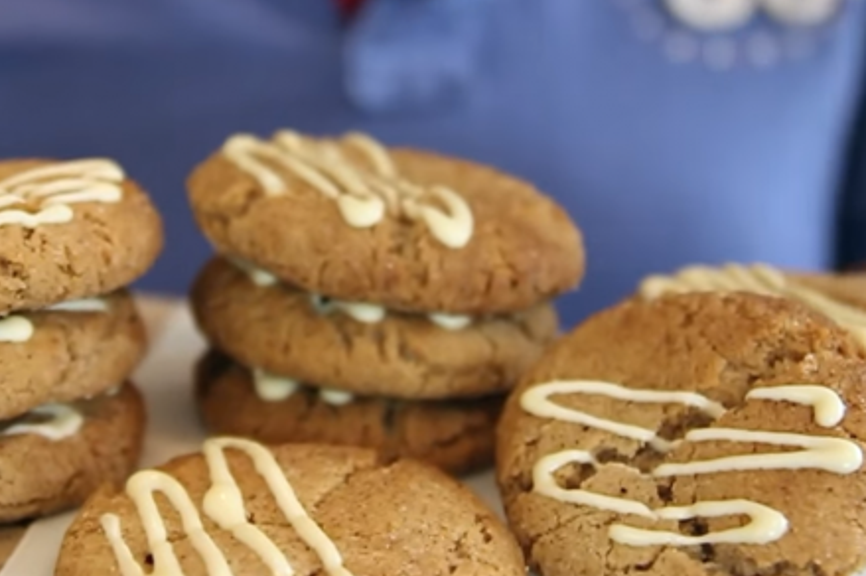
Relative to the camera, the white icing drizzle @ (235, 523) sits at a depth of 32.2 centimeters.
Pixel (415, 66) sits 48.0 centimeters from the camera.
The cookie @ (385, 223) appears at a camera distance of 35.7 centimeters.
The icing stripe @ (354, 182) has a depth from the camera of 36.8 centimeters.
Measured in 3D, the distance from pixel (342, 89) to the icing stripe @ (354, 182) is 12.4 centimeters.
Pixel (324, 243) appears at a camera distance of 35.3 centimeters.
